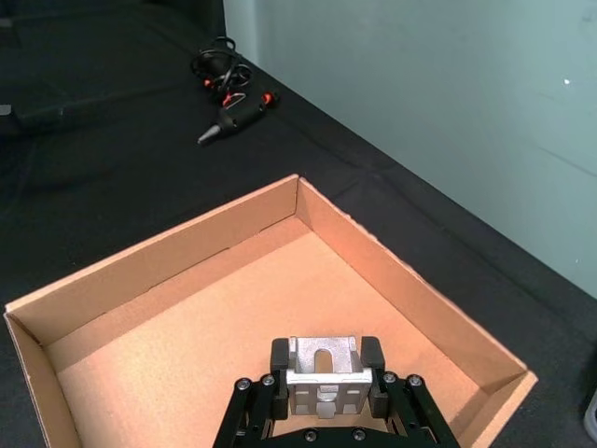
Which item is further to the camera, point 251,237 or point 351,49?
point 351,49

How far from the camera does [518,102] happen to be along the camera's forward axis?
1.669 ft

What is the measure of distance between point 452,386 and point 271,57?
0.900 meters

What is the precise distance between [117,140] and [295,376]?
318mm

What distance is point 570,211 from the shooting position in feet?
1.679

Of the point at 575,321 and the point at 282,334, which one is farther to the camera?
the point at 575,321

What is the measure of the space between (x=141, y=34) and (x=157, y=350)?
50.7 cm

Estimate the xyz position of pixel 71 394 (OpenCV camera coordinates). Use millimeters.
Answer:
(-124, 93, 199)

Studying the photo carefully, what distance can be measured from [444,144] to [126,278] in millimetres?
566

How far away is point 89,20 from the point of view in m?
0.568

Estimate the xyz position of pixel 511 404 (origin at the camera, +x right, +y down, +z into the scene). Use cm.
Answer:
(10.4, 8.8, 17.8)

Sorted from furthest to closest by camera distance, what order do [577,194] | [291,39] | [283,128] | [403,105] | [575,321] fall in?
[291,39], [403,105], [577,194], [283,128], [575,321]

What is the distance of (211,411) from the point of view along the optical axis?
20.0 cm

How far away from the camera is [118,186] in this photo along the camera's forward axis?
319 millimetres

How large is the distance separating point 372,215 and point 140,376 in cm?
21.3

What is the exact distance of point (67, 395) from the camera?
199mm

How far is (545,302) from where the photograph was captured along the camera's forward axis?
0.270 metres

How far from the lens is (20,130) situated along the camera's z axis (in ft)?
1.183

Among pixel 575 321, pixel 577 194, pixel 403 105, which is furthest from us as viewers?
pixel 403 105

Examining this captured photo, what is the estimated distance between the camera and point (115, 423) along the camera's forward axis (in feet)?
0.628

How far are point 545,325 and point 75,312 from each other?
0.311 m

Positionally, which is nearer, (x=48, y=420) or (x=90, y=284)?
(x=48, y=420)

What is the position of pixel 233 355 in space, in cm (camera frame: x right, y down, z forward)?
(-3.9, 7.9, 22.3)
